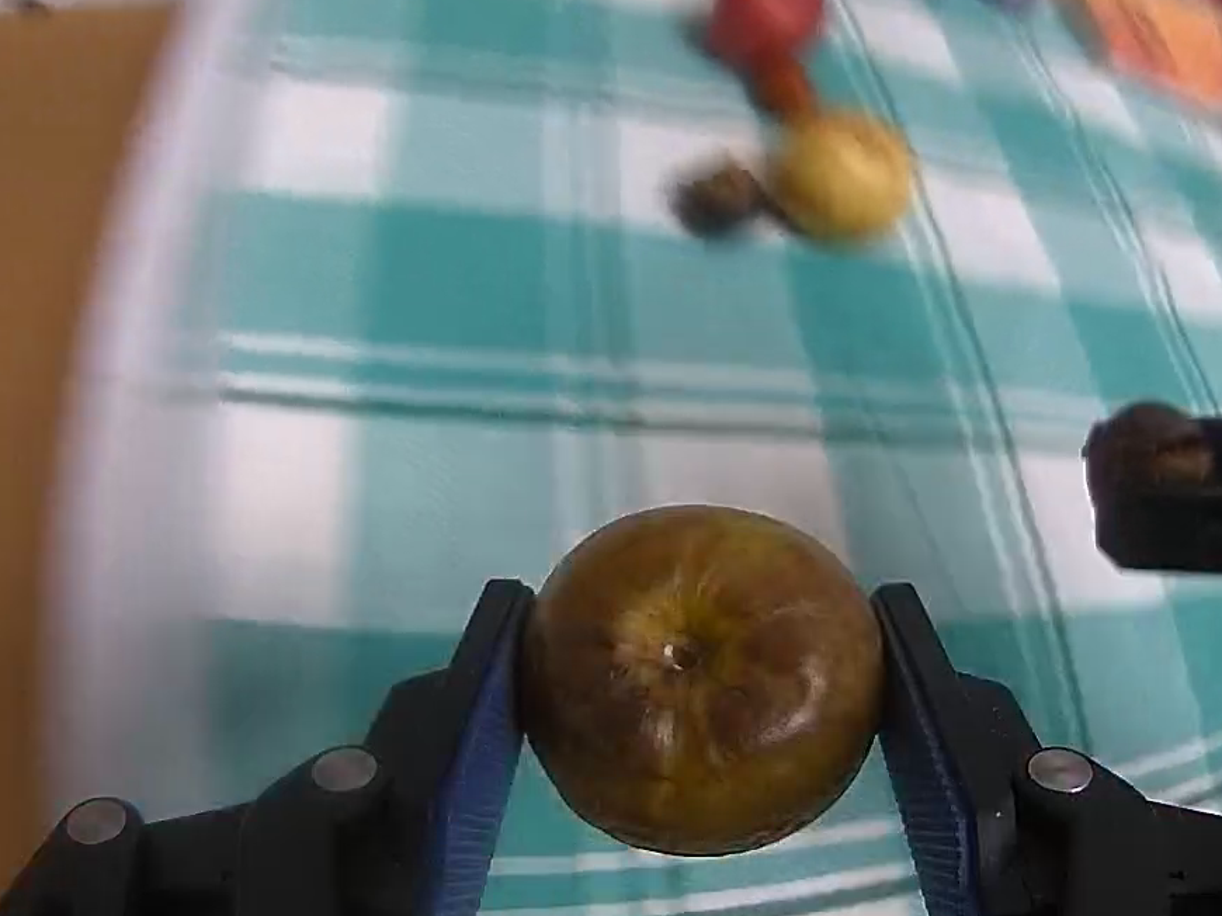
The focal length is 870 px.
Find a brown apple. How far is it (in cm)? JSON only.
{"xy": [700, 676], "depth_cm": 9.5}
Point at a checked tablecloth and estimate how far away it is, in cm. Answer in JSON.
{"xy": [454, 235], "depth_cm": 34.2}
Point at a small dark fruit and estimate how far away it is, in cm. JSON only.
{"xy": [725, 191], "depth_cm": 37.1}
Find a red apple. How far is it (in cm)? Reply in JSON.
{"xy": [769, 3], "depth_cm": 42.6}
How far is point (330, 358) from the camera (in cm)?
29.6
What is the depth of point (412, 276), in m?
0.33
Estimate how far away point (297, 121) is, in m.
0.35
